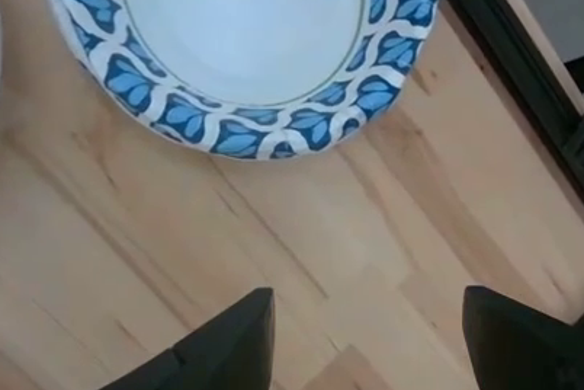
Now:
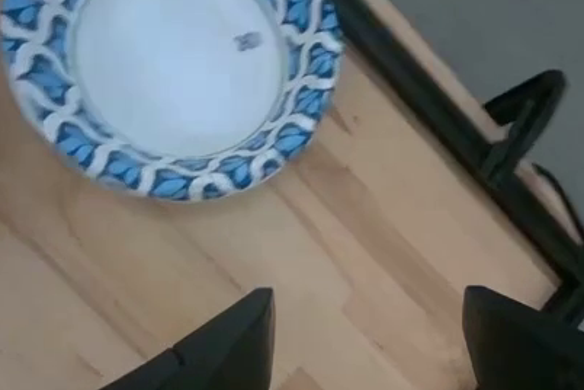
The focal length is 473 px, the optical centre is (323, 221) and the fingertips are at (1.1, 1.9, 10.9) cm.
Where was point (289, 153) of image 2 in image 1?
[373, 113]
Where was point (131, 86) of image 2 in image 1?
[185, 13]
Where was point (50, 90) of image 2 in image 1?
[96, 13]
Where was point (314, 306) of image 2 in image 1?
[371, 281]
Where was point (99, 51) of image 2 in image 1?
out of view
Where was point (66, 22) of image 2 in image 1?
out of view
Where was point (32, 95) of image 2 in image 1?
[77, 17]
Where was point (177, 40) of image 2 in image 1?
out of view
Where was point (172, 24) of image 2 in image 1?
out of view
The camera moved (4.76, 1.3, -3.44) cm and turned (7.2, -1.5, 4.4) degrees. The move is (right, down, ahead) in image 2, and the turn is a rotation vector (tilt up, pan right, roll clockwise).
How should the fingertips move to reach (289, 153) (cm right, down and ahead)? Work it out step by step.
Same point in image 1: (373, 113)
Lens distortion: small
Without the rotation = (373, 113) rotated by (-7.2, 1.5, -4.4) degrees = (378, 170)
Disparity in x = 378 - 289 = 89 px
Pixels from centre = 378 - 323 = 55 px
Depth = (focal length * move right - pixels from centre * move ahead) / disparity = (473 * 4.76 - 55 * (-3.44)) / 89 = (2251.48 - (-189.2)) / 89 = 2440.68 / 89 = 27.4 cm
Right of the camera = (x - centre x) * depth / focal length = (289 - 323) * 27.4 / 473 = -2.0 cm
Down from the camera = (y - centre y) * depth / focal length = (153 - 221) * 27.4 / 473 = -3.9 cm
Offset = (right, down, depth) - fingertips = (-2.0, -3.9, 27.4) - (1.1, 1.9, 10.9) = (-3.1, -5.8, 16.5) cm
Would the fingertips close on that exact spot? no
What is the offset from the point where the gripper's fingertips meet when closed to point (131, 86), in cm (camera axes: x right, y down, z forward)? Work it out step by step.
Same point in image 1: (185, 13)
Lens distortion: small
Without the rotation = (185, 13) rotated by (-7.2, 1.5, -4.4) degrees = (192, 92)
Disparity in x = 192 - 131 = 61 px
Pixels from centre = 192 - 323 = -131 px
Depth = (focal length * move right - pixels from centre * move ahead) / disparity = (473 * 4.76 - (-131) * (-3.44)) / 61 = (2251.48 - 450.64) / 61 = 1800.84 / 61 = 29.5 cm
Right of the camera = (x - centre x) * depth / focal length = (131 - 323) * 29.5 / 473 = -12.0 cm
Down from the camera = (y - centre y) * depth / focal length = (86 - 221) * 29.5 / 473 = -8.4 cm
Offset = (right, down, depth) - fingertips = (-12.0, -8.4, 29.5) - (1.1, 1.9, 10.9) = (-13.1, -10.3, 18.6) cm
Would the fingertips close on that exact spot? no
